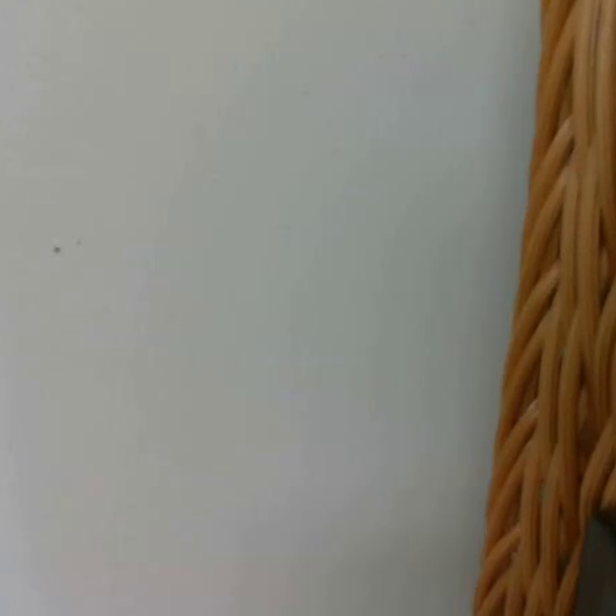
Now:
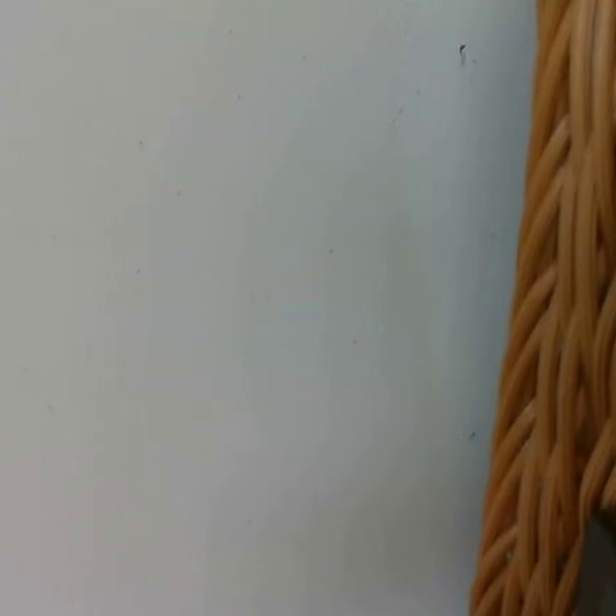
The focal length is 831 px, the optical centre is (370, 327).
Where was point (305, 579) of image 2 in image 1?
[413, 556]
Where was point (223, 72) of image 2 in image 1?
[385, 25]
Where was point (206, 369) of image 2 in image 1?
[338, 327]
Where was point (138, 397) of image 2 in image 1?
[272, 348]
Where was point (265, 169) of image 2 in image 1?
[415, 128]
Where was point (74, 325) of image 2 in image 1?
[220, 268]
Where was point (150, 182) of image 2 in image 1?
[304, 131]
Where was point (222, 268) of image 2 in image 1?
[364, 226]
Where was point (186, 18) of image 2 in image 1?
out of view
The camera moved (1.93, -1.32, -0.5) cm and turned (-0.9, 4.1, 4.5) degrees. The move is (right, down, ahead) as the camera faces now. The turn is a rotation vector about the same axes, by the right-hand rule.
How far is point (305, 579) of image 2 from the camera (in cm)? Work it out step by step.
Match in image 1: (413, 556)
Lens distortion: small
Corrected for the turn = (413, 556) rotated by (0.9, -4.1, -4.5) degrees = (371, 540)
Shift in x = 371 − 305 = 66 px
Pixels from centre = 371 − 370 = 1 px
Depth = (focal length × move right − pixels from centre × move ahead) / shift = (831 × 1.93 − 1 × (-0.5)) / 66 = (1603.83 − (-0.5)) / 66 = 1604.33 / 66 = 24.3 cm
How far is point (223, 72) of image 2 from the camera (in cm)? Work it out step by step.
Match in image 1: (385, 25)
Lens distortion: small
Corrected for the turn = (385, 25) rotated by (0.9, -4.1, -4.5) degrees = (301, 12)
Shift in x = 301 − 223 = 78 px
Pixels from centre = 301 − 370 = -69 px
Depth = (focal length × move right − pixels from centre × move ahead) / shift = (831 × 1.93 − (-69) × (-0.5)) / 78 = (1603.83 − 34.5) / 78 = 1569.33 / 78 = 20.1 cm
